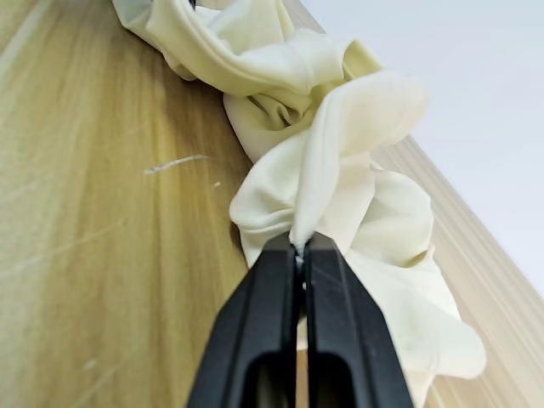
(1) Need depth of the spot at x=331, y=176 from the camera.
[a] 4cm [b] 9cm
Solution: b
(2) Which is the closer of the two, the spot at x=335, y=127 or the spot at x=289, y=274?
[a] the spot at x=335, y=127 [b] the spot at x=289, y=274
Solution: b
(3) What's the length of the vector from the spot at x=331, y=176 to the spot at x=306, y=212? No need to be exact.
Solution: 2cm.
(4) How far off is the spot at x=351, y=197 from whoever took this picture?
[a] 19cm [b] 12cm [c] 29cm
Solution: b
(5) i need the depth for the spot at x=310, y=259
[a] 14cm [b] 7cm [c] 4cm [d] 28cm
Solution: b
